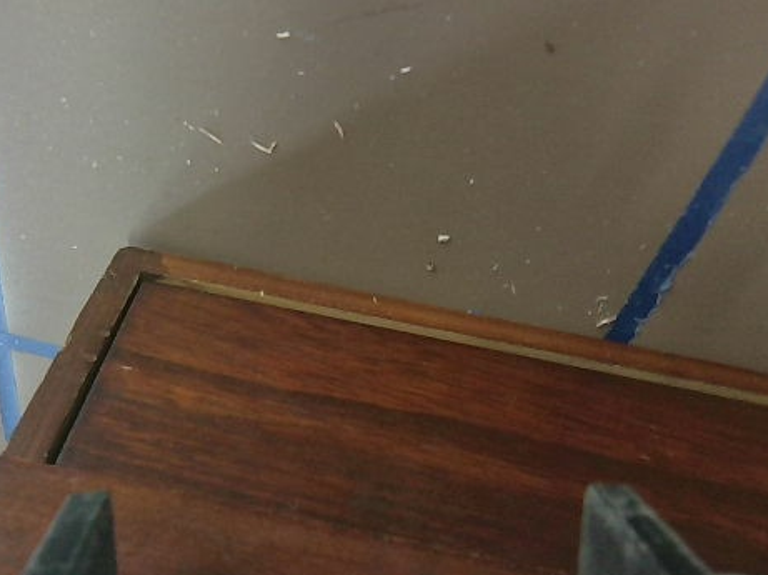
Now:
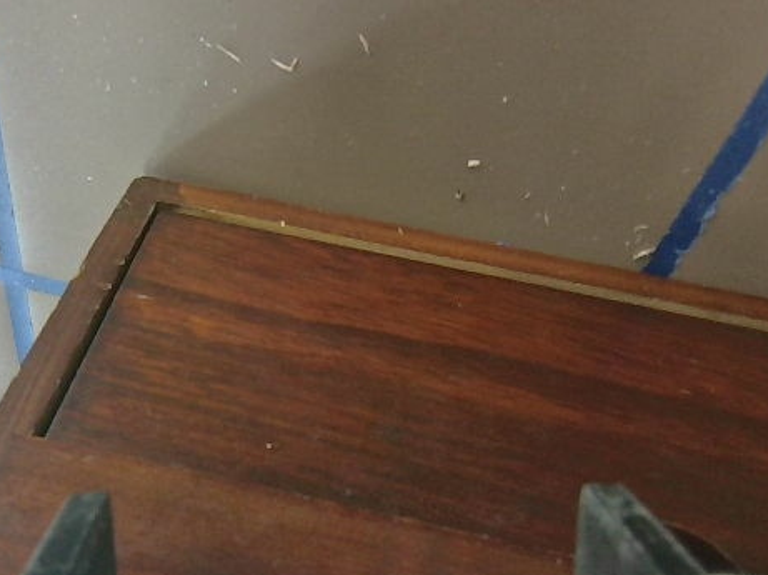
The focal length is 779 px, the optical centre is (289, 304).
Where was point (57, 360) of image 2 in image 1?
[45, 434]
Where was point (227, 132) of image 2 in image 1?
[209, 207]
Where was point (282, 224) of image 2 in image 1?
[261, 294]
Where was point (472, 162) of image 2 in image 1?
[442, 237]
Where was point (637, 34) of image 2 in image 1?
[592, 125]
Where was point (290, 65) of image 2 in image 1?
[269, 148]
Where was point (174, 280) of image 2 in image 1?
[157, 351]
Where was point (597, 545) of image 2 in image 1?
on the gripper
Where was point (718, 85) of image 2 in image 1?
[669, 172]
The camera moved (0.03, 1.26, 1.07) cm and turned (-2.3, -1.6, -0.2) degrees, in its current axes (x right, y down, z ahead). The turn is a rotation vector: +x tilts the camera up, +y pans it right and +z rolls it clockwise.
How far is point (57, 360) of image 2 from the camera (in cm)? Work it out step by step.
In image 1: (45, 434)
Lens distortion: small
With the camera's turn undone = (45, 434) rotated by (2.3, 1.6, 0.2) degrees = (70, 400)
Parallax in y = 400 − 360 = 40 px
Pixels from centre = 400 − 304 = 96 px
Depth = (focal length × move down − pixels from centre × move ahead) / parallax = (779 × 1.26 − 96 × 1.07) / 40 = (981.54 − 102.72) / 40 = 878.82 / 40 = 22.0 cm
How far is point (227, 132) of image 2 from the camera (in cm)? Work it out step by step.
In image 1: (209, 207)
Lens distortion: small
With the camera's turn undone = (209, 207) rotated by (2.3, 1.6, 0.2) degrees = (231, 175)
Parallax in y = 175 − 132 = 43 px
Pixels from centre = 175 − 304 = -129 px
Depth = (focal length × move down − pixels from centre × move ahead) / parallax = (779 × 1.26 − (-129) × 1.07) / 43 = (981.54 − (-138.03)) / 43 = 1119.57 / 43 = 26.0 cm
